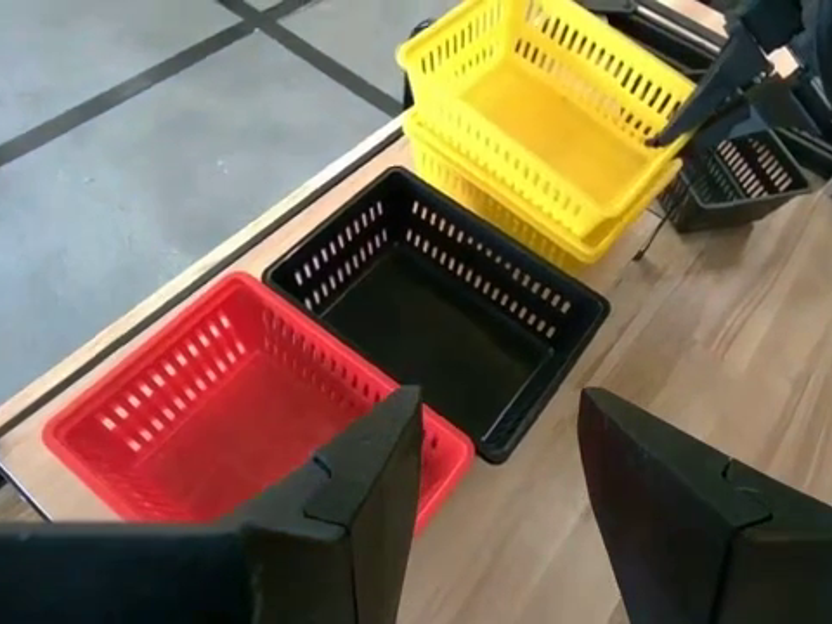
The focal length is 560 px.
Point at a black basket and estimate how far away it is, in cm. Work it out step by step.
Position in the image: (739, 181)
Endpoints: (666, 209), (794, 160)
Apparent size = √((794 - 666)² + (209 - 160)²) = 137 px
Actual size ≈ 11.6 cm
Depth = focal length · actual size / apparent size = 560 · 11.6 / 137 = 47.4 cm
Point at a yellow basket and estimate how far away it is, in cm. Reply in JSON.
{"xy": [546, 96], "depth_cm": 49.8}
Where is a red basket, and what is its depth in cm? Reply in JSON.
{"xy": [238, 390], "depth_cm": 34.3}
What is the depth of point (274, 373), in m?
0.351
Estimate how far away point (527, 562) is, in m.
0.337
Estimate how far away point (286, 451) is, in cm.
32.4
